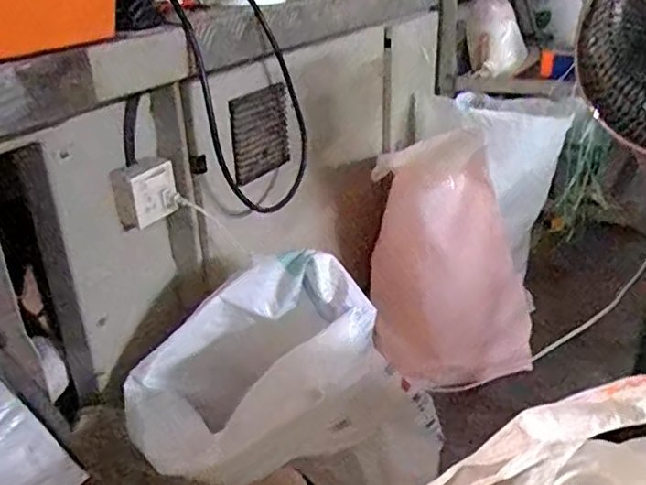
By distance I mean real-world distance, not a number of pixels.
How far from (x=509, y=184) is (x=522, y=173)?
39 mm

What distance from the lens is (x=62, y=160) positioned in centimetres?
88.7

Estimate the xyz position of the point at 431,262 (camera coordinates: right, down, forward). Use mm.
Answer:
(223, 41, 1280)

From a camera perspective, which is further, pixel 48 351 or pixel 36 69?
pixel 48 351

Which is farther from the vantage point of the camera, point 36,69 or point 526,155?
point 526,155

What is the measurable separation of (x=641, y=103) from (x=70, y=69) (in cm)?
72.8

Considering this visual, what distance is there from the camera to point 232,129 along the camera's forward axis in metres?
1.03

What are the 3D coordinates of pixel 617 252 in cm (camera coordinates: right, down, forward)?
(77.9, 2.5, 164.6)

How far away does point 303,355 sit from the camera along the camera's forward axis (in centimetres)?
87.2

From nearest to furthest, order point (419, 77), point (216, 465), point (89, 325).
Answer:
point (216, 465) → point (89, 325) → point (419, 77)

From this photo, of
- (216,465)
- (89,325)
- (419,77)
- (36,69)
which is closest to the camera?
(36,69)

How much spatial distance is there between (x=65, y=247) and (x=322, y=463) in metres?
0.54

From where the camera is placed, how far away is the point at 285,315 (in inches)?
38.55

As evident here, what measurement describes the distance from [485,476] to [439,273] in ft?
2.52

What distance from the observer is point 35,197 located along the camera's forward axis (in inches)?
36.44

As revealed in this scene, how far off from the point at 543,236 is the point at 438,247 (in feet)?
2.02

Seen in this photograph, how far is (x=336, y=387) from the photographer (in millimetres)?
863

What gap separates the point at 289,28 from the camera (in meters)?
1.08

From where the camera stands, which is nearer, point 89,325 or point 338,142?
point 89,325

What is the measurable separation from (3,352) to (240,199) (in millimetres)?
467

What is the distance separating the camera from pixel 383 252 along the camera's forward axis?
1.35m

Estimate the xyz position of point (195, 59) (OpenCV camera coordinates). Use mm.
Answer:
(-190, -271, 924)

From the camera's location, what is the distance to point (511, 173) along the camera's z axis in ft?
4.83
